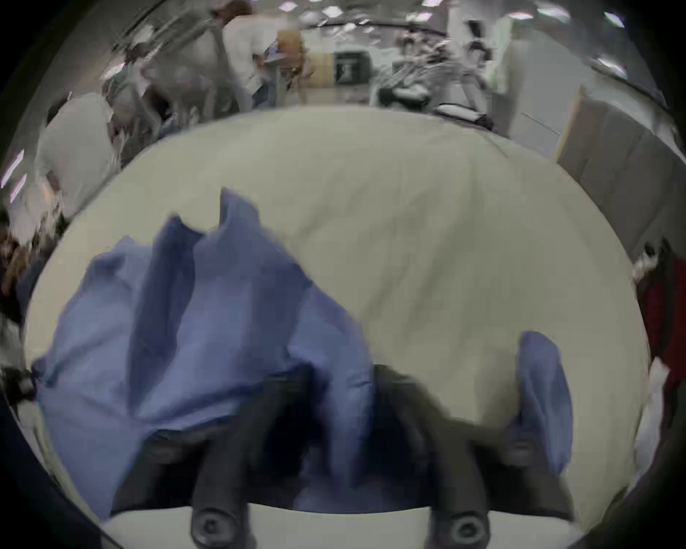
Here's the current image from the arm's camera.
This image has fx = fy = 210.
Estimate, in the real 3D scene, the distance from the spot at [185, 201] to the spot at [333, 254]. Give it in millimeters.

roughly 232 mm

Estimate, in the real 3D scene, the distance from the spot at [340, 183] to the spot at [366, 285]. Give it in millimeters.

roughly 122 mm

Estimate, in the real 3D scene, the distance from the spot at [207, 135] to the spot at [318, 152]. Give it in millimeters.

roughly 462 mm

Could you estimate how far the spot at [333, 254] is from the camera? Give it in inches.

roughly 5.9 in

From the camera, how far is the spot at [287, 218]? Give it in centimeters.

roughly 17.6 cm

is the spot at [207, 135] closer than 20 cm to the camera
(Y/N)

N

